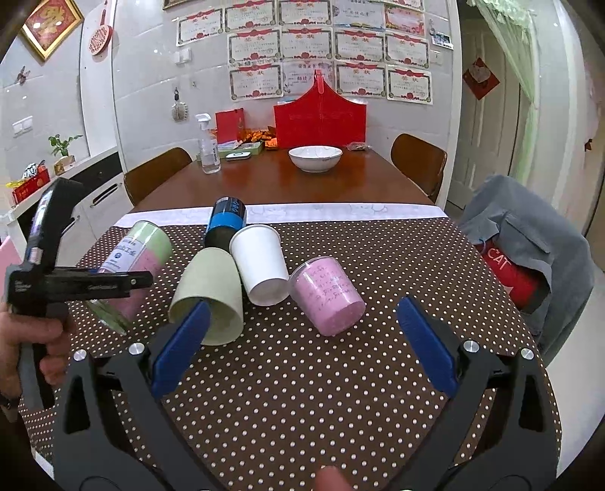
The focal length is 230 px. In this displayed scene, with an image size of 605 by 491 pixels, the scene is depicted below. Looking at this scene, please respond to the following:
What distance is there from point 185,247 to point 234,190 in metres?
0.26

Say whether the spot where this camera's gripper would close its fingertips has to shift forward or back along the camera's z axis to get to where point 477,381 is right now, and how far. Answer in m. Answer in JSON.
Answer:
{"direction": "back", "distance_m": 0.084}

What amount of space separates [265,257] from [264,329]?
8.4 centimetres

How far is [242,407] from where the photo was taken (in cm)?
16.7

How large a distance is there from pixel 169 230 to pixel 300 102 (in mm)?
763

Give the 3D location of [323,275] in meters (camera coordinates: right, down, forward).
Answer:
(0.020, 0.043, 0.236)

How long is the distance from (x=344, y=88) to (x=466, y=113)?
1.47m

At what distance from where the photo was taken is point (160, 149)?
1.15m

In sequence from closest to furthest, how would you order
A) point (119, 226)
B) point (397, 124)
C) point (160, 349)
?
point (160, 349)
point (119, 226)
point (397, 124)

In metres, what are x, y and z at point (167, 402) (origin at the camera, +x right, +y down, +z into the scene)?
(-0.139, 0.172, 0.159)

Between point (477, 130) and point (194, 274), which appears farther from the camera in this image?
point (477, 130)

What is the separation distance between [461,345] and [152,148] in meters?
1.56

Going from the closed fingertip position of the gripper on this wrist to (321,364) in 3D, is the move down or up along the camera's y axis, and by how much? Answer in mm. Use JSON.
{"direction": "down", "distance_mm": 95}

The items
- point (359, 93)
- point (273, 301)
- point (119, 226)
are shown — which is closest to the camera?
point (273, 301)

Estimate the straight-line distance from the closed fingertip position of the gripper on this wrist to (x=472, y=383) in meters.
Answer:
0.10

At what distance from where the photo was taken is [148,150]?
1.14 m

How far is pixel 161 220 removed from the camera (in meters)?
0.47

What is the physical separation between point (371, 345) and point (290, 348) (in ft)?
0.28

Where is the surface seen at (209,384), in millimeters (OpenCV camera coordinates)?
(-95, 152, 184)

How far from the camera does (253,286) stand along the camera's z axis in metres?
0.24

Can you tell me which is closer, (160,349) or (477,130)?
(160,349)

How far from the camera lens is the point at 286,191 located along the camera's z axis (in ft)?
1.87

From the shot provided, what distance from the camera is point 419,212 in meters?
0.46

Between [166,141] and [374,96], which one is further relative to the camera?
[166,141]

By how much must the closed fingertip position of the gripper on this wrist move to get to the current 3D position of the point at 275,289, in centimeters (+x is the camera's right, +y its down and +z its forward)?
(-3.4, 2.8, 13.4)

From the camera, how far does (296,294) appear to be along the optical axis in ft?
0.81

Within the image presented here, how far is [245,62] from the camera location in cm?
92.2
